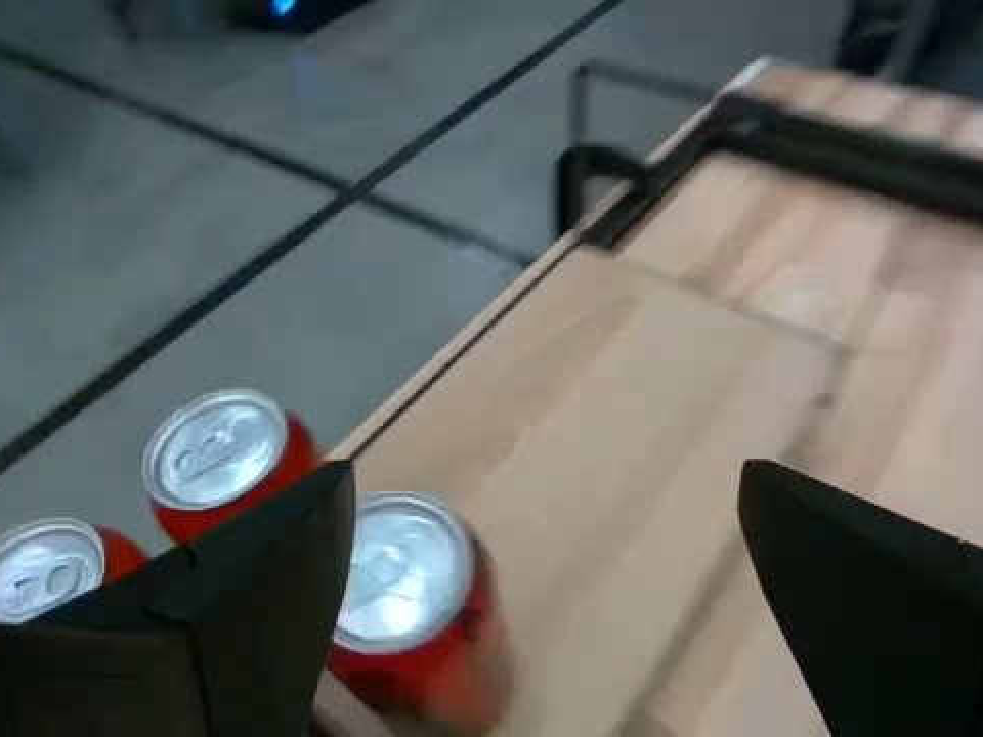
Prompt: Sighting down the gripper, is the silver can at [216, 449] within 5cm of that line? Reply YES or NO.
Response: NO

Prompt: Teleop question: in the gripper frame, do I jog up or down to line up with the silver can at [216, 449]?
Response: In the gripper's frame, pointing straight at the silver can at [216, 449] requires the gripper to move down.

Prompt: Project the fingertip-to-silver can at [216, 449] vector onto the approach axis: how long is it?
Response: Measured along the approach axis, the fingertips are short of the silver can at [216, 449] by 12.4cm.

